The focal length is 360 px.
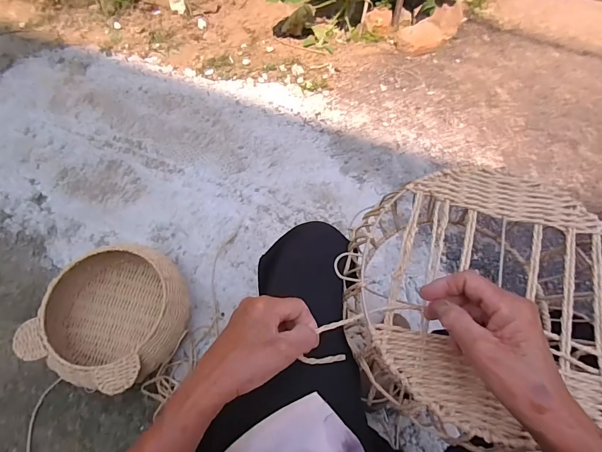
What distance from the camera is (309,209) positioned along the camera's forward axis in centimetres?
110.3

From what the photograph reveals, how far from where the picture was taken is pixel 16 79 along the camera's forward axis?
128.3 cm

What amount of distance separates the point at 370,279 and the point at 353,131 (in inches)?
23.18

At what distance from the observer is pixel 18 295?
0.85m

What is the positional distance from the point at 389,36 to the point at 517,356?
1696mm

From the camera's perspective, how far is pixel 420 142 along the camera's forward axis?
1.35m

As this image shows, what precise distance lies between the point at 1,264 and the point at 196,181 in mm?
545

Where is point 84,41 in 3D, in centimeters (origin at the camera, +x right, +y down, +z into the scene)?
(-91.9, -78.2, 148.5)

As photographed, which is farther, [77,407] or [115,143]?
[115,143]

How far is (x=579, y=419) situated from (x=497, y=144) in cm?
133.7

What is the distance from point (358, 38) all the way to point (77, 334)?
161.5cm

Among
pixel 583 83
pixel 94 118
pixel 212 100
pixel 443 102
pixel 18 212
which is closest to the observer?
pixel 18 212

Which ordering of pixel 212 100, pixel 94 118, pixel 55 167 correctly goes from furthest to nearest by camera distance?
pixel 212 100, pixel 94 118, pixel 55 167

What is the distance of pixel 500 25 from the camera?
194.7cm

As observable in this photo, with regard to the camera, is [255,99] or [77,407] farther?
[255,99]

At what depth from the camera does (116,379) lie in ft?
2.18

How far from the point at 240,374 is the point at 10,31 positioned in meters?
1.94

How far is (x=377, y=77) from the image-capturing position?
1544 mm

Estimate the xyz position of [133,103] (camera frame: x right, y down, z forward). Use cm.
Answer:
(-60.0, -43.9, 126.5)

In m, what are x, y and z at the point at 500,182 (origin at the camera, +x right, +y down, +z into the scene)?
(0.231, -0.051, 0.437)

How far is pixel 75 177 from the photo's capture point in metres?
1.06

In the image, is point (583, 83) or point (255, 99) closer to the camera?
point (255, 99)

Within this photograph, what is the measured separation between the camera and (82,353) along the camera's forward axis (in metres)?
0.79
